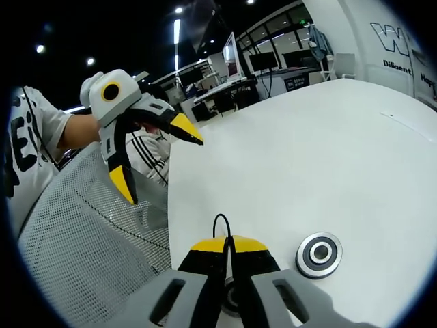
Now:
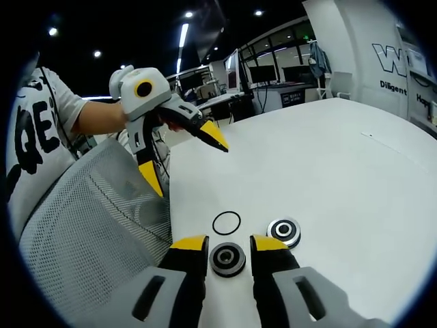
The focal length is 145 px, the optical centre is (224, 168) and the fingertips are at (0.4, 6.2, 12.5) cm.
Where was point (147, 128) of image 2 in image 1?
[118, 132]
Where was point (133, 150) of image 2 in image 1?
[105, 157]
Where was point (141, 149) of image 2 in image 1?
[111, 155]
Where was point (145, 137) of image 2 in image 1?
[116, 141]
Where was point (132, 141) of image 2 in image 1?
[104, 147]
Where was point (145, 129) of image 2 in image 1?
[116, 134]
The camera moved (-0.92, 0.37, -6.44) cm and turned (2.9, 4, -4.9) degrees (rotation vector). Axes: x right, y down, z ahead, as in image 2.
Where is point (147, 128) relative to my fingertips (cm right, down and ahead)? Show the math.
Same point in image 1: (118, 132)
Lens distortion: too large to triangulate
Estimated depth ~ 19.1 cm
Right of the camera ~ -11.7 cm
Down from the camera ~ -6.0 cm
From the fingertips = (right, down, depth) - fingertips = (-11.7, -6.0, 19.1) - (0.4, 6.2, 12.5) = (-12.1, -12.2, 6.6) cm
Would the fingertips close on that exact spot? no
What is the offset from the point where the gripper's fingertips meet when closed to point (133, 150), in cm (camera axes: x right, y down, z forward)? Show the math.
Same point in image 1: (105, 157)
Lens distortion: too large to triangulate
Estimated depth ~ 16.8 cm
Right of the camera ~ -12.4 cm
Down from the camera ~ -2.4 cm
From the fingertips = (right, down, depth) - fingertips = (-12.4, -2.4, 16.8) - (0.4, 6.2, 12.5) = (-12.8, -8.6, 4.3) cm
Would the fingertips close on that exact spot? no
